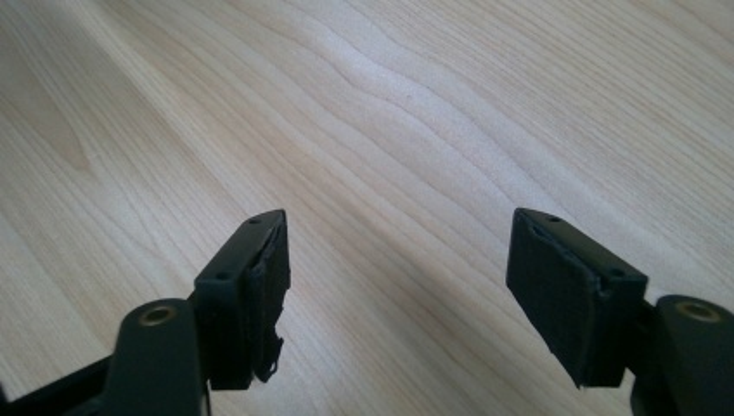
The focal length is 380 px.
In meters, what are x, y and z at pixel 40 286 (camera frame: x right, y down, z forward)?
(-0.134, 0.032, 0.153)

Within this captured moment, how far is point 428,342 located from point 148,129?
5.81 inches

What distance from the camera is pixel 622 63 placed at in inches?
6.07

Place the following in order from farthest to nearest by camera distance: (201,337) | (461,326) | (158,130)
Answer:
(158,130)
(461,326)
(201,337)

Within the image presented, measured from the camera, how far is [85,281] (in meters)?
0.152

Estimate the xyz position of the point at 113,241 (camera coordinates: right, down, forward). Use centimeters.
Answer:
(-10.5, 1.4, 15.5)

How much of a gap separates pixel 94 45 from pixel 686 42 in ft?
0.857

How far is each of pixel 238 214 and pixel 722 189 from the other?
0.612 ft

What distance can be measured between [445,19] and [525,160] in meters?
0.072

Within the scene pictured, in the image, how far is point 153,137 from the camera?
0.536ft

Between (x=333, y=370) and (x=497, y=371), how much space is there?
5.9 cm

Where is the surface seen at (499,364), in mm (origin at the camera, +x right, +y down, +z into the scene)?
(47, 56, 134)

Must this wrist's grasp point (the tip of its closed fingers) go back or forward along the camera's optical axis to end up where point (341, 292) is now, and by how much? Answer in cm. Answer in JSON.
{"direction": "forward", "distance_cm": 3.1}

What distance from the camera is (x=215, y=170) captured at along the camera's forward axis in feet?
0.518

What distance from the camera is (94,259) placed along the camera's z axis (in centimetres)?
15.4

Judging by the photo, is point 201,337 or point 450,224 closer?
point 201,337

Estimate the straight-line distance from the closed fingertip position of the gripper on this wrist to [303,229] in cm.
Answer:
5.0

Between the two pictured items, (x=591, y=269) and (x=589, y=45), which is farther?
(x=589, y=45)

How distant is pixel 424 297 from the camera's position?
0.141 metres

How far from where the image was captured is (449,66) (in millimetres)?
160

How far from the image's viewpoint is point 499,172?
0.487 feet

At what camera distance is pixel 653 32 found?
0.156 metres

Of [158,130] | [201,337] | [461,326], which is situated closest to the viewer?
[201,337]

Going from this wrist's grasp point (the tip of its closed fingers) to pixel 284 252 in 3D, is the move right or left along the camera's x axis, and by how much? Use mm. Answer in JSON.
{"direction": "left", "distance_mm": 29}

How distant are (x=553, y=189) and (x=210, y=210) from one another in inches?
5.39

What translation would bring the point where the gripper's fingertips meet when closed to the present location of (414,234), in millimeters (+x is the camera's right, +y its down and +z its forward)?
(10, 4, 34)

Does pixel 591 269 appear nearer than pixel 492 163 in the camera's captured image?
Yes
